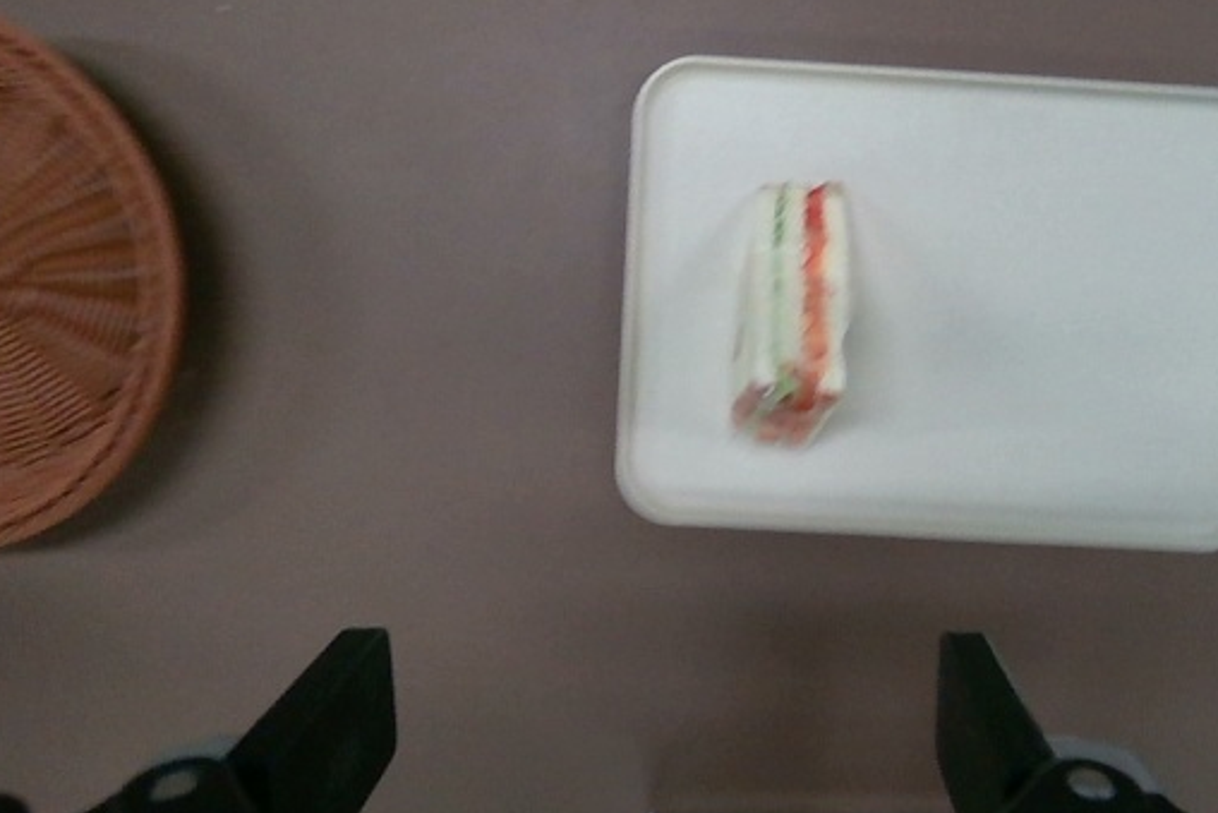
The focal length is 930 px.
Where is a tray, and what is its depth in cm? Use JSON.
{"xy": [1099, 312], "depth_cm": 53.7}
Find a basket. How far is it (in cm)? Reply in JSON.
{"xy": [53, 284], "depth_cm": 52.1}
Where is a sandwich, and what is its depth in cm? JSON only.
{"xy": [792, 312], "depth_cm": 46.0}
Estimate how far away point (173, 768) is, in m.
0.106
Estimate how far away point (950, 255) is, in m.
0.534
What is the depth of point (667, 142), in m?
0.528
